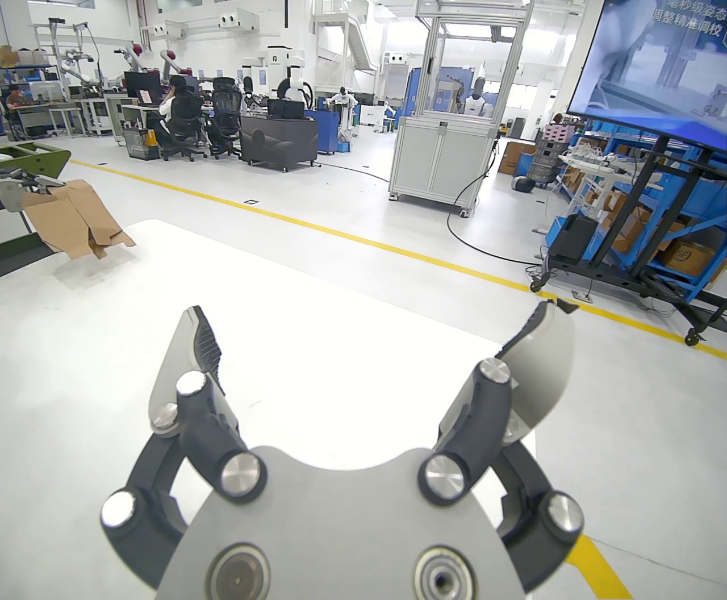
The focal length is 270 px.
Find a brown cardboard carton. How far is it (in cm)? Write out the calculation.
Pixel: (511, 155)
Opposite edges: (512, 174), (522, 142)
Apparent size = √((522 − 512)² + (174 − 142)²) = 34 px
Actual size ≈ 58.8 cm
Depth = focal length × actual size / apparent size = 270 × 58.8 / 34 = 466.9 cm
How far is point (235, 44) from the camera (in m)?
4.787
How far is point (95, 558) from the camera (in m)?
0.213
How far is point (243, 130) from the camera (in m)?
3.167
